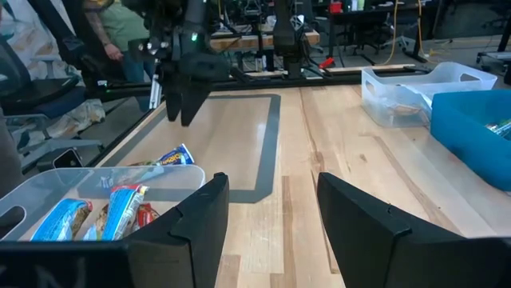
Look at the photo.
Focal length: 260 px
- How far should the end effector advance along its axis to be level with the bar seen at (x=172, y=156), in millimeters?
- About 281 millimeters.
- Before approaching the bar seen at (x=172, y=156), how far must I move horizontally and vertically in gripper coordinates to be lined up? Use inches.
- Left 5.6 inches, down 4.3 inches.
